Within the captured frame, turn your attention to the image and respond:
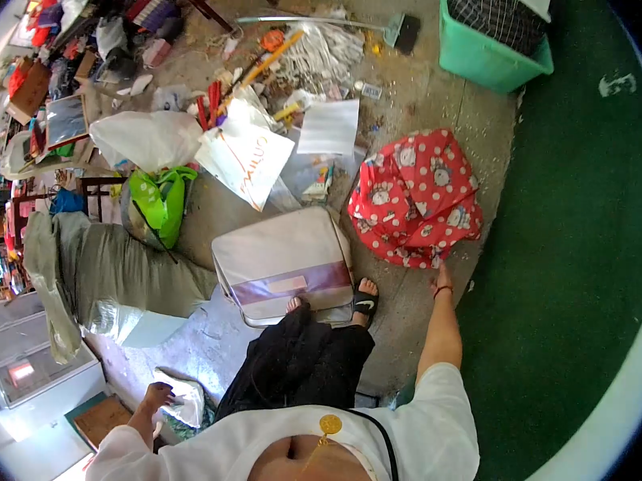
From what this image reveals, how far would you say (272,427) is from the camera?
0.217m

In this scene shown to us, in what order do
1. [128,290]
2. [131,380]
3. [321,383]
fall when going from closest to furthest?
[321,383] → [128,290] → [131,380]

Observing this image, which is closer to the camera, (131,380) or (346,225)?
(346,225)

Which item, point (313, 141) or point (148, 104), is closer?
point (313, 141)

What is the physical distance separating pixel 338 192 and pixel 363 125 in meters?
0.337

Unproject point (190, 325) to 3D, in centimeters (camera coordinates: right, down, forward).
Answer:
(-84.2, 55.8, 138.3)

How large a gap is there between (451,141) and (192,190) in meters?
1.306

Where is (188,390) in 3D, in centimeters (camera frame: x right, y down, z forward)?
(-101.8, 119.2, 147.4)

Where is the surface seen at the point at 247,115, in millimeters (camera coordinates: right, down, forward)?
(-333, -582, 1008)

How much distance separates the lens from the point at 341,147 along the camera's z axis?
1000 mm

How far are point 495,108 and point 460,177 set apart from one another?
0.608 m

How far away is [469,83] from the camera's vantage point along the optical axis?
0.909 metres

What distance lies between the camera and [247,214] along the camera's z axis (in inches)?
50.09

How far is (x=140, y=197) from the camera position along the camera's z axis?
40.85 inches

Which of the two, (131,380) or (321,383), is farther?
(131,380)

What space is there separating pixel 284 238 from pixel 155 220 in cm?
65.7

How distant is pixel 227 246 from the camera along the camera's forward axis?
1101 millimetres

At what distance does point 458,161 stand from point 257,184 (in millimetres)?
874

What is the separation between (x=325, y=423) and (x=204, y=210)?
4.312 ft

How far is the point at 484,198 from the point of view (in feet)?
3.112

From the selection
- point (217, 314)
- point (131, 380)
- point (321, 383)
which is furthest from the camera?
point (131, 380)

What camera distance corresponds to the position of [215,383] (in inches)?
56.38

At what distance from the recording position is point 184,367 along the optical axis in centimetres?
150.2
